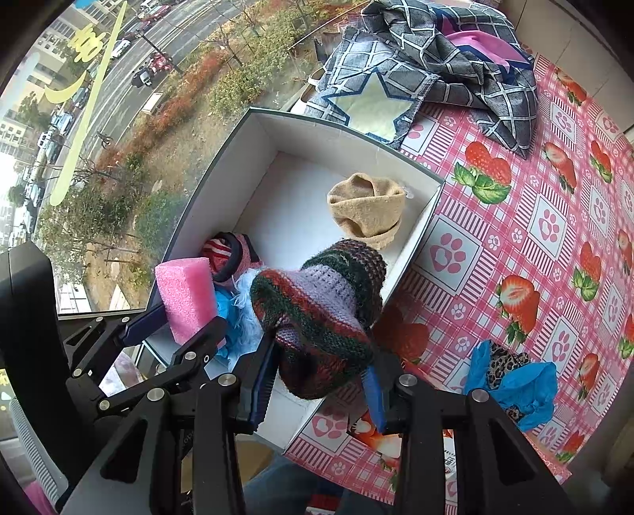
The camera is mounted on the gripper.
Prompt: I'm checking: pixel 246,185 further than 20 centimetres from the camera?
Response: Yes

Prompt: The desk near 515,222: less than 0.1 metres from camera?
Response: No

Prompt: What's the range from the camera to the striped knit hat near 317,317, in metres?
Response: About 0.089 metres

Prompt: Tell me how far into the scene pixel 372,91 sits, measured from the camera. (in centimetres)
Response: About 24.3 centimetres

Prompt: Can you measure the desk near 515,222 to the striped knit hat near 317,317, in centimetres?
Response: About 30.1 centimetres

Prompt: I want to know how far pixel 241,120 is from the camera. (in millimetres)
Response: About 204 millimetres

